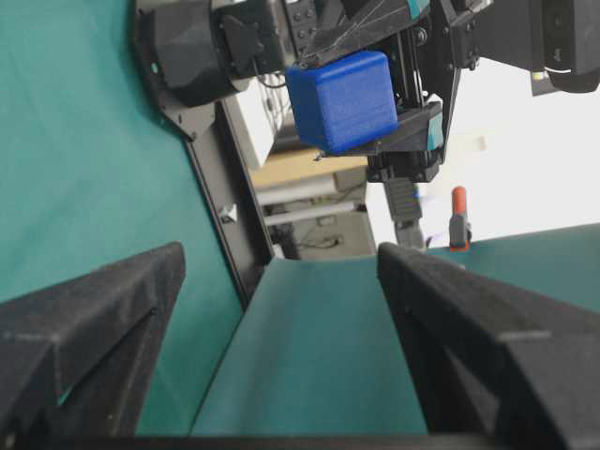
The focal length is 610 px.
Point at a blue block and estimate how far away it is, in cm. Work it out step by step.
Location: (342, 100)
Edges: (295, 115), (393, 93)
Apparent size = √((393 - 295)² + (115 - 93)²) = 100 px
Actual size ≈ 4.9 cm
Depth = focal length × actual size / apparent size = 610 × 4.9 / 100 = 29.9 cm
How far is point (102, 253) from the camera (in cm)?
55.9
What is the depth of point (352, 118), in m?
0.283
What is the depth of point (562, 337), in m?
0.087
